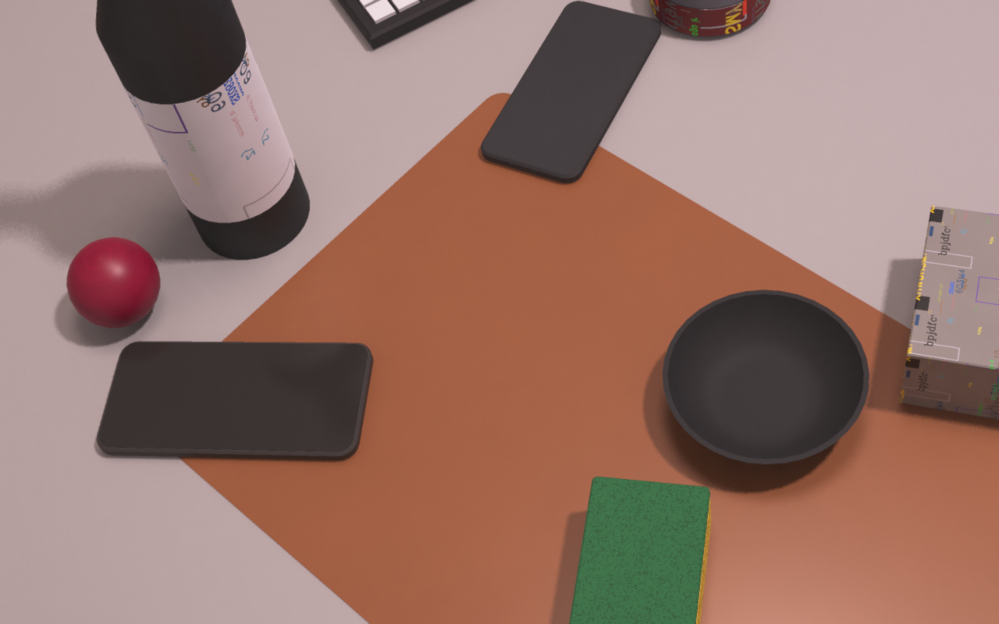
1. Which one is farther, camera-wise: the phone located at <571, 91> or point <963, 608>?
phone located at <571, 91>
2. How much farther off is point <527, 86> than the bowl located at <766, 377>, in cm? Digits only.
14.5
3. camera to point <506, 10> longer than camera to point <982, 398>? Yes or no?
Yes
